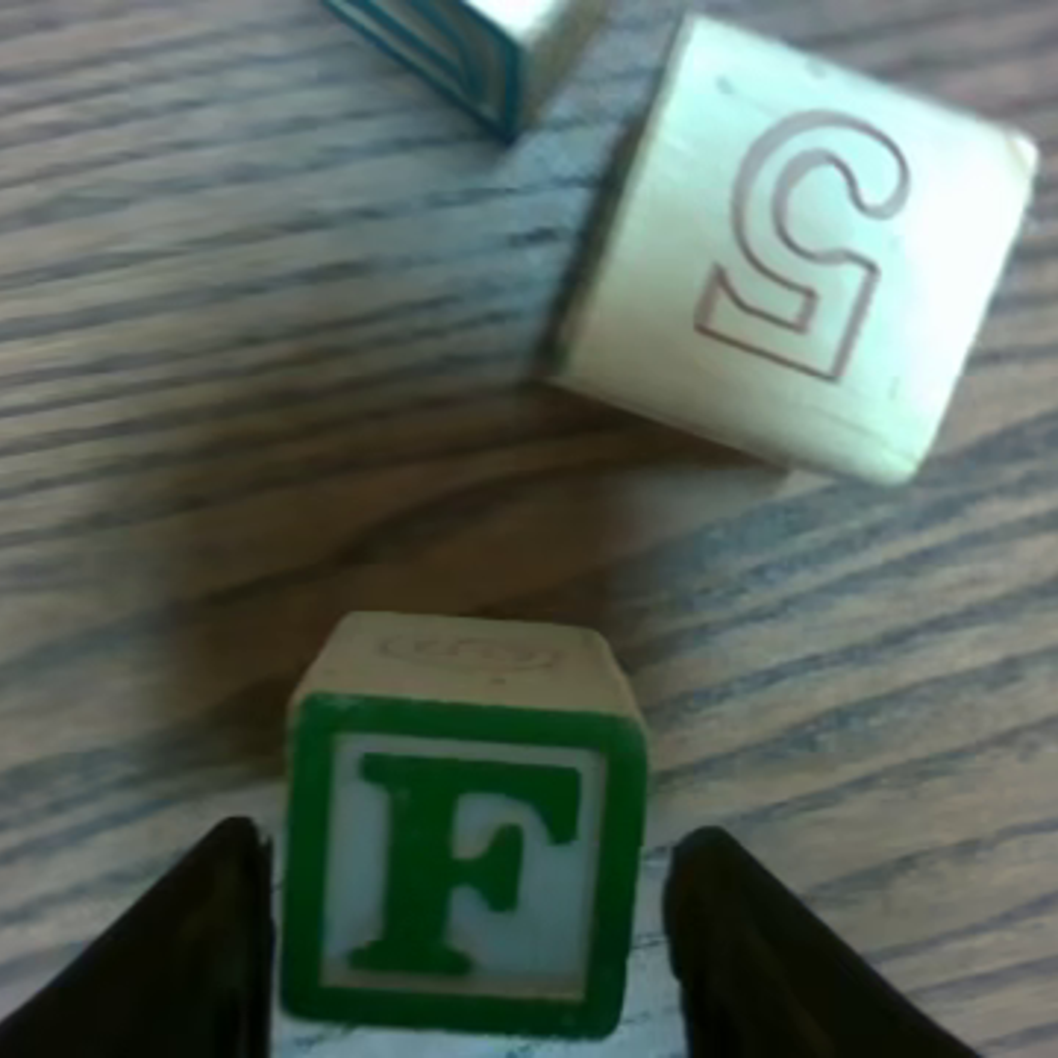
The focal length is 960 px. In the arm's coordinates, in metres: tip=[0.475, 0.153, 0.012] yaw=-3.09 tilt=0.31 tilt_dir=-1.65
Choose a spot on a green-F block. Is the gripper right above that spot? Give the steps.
Green-F block: at (462, 839)
Spot straight below the gripper: (495, 875)
Gap right in the picture ≈ -0.002 m
Gap up in the picture ≈ 0.011 m
Picture right, in the arm's axes = (cos(yaw), sin(yaw)) = (cos(-3.09), sin(-3.09)) = (-0.999, -0.052)
Picture up, in the arm's axes = (-sin(yaw), cos(yaw)) = (0.052, -0.999)
Move = gap right × picture right + gap up × picture up = -0.002 × (-0.999, -0.052) + 0.011 × (0.052, -0.999) = (0.003, -0.011) m
Goal = tip + move = (0.475, 0.153) + (0.003, -0.011) = (0.478, 0.142) m
Length of the move = √(0.003² + (-0.011)²) = 0.011 m
Lined up (within 0.02 m)? 0.011 < 0.02, so yes
